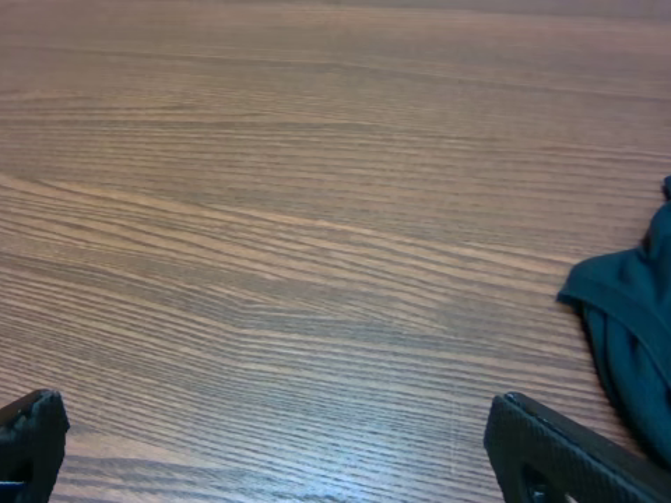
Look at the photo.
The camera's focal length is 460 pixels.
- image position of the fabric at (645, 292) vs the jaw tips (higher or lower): higher
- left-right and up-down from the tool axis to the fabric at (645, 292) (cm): right 20.3, down 5.3
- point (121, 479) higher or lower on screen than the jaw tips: lower
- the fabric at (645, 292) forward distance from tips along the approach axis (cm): 14.5
